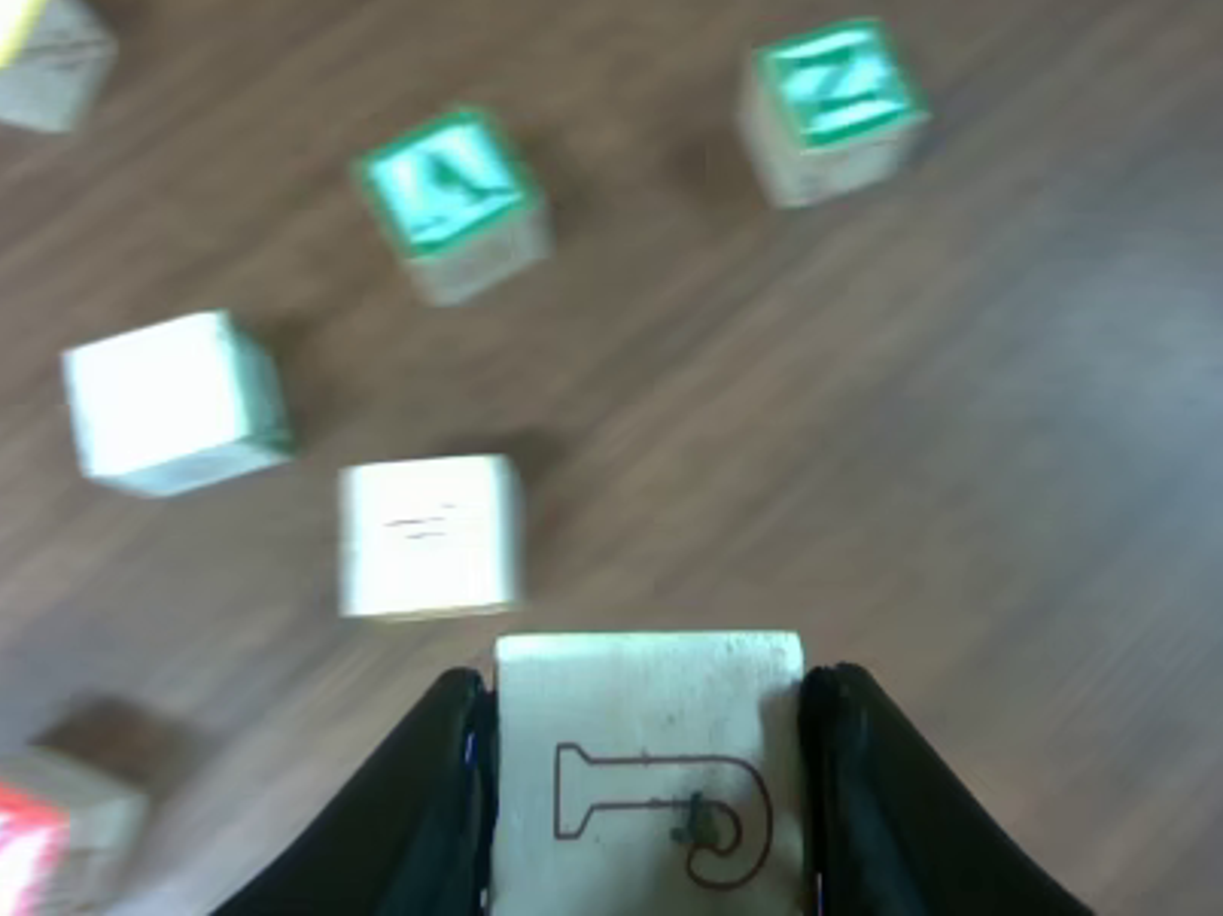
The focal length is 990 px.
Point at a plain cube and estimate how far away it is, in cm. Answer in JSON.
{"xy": [427, 506], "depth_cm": 19.8}
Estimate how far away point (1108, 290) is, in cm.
24.6
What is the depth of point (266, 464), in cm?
22.6
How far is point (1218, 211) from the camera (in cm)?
25.3
